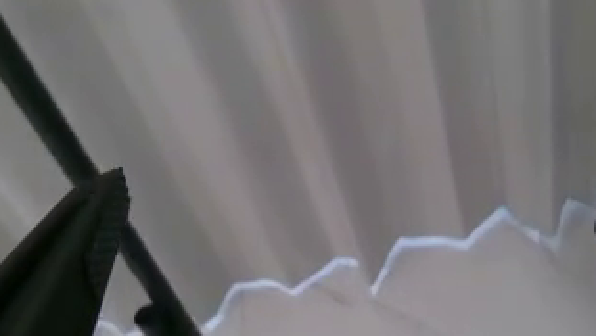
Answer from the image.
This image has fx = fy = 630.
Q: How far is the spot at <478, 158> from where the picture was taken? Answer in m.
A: The camera sees the spot at <478, 158> at a depth of 1.298 metres.
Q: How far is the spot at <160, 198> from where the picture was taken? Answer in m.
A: The camera sees the spot at <160, 198> at a depth of 1.300 metres.
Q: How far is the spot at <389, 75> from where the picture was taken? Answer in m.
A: The camera sees the spot at <389, 75> at a depth of 1.167 metres.
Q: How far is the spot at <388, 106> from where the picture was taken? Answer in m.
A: The camera sees the spot at <388, 106> at a depth of 1.213 metres.
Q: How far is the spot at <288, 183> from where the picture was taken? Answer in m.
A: The camera sees the spot at <288, 183> at a depth of 1.312 metres.
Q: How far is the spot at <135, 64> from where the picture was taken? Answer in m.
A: The camera sees the spot at <135, 64> at a depth of 1.118 metres.
